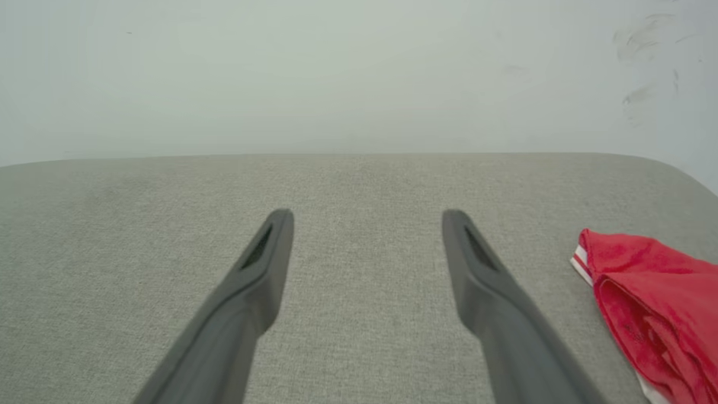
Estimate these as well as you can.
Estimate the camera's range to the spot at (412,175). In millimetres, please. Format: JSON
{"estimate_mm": 456}
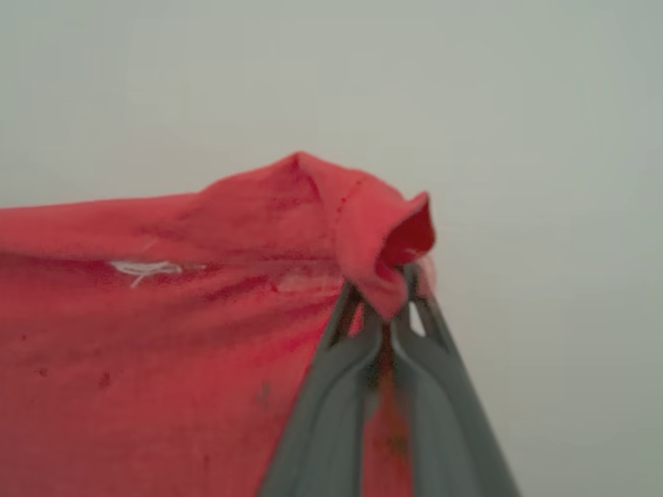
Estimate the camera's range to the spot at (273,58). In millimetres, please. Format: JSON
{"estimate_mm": 278}
